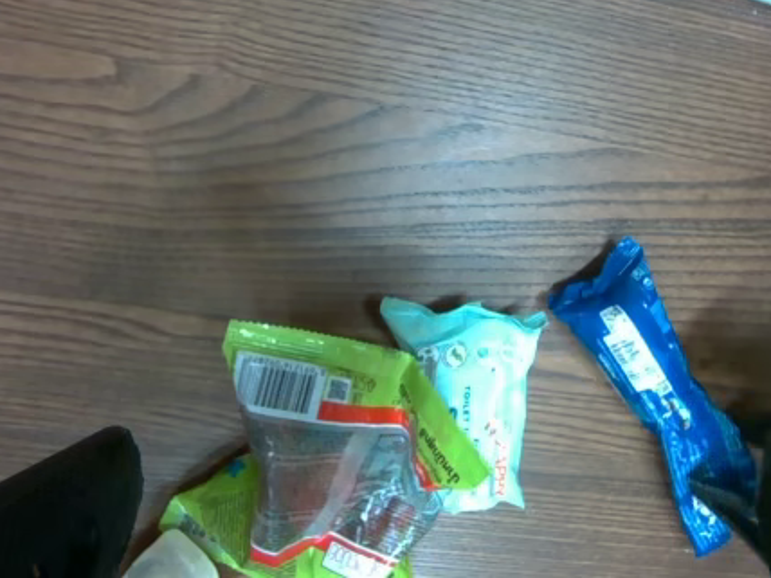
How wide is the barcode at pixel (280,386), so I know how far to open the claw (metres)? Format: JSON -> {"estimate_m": 0.023}
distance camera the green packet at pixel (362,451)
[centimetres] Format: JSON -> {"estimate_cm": 26.6}
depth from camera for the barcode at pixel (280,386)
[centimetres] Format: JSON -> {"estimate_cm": 24.5}
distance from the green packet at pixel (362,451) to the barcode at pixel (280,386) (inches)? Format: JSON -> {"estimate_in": 2.0}
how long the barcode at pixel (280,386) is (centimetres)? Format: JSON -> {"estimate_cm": 3.3}
